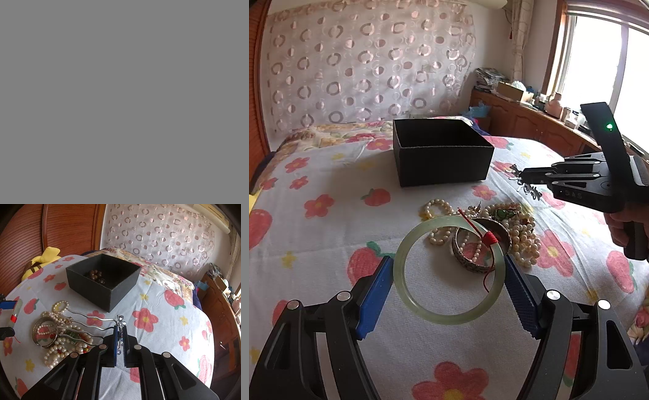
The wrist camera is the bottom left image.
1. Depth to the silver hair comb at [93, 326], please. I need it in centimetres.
15.2 centimetres
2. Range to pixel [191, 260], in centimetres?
126.9 centimetres
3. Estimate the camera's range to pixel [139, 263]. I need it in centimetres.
103.9 centimetres
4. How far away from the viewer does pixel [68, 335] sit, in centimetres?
12.3 centimetres
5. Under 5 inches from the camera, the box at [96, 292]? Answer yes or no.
no
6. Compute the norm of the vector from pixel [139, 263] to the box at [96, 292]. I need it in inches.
41.3 inches
